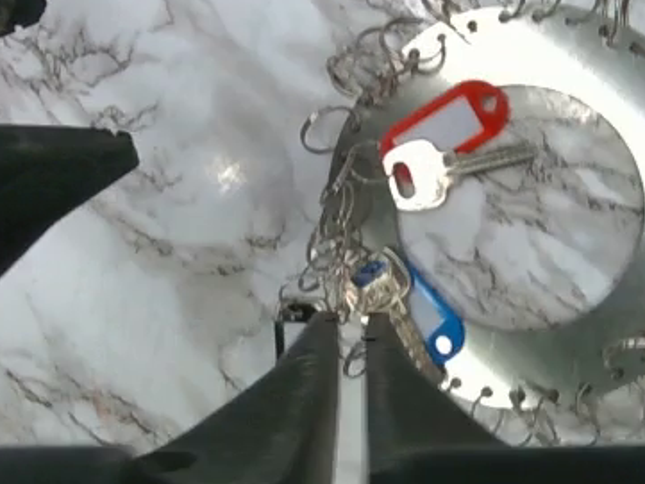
<question>To push the red tag at pixel [469, 115] off the nearer of the photo's left and right edges, which side of it do I poke, right or left?</question>
<answer>left</answer>
<question>Counting pixel columns from the left edge, does the red tag at pixel [469, 115] come after the middle column?</question>
<answer>yes</answer>
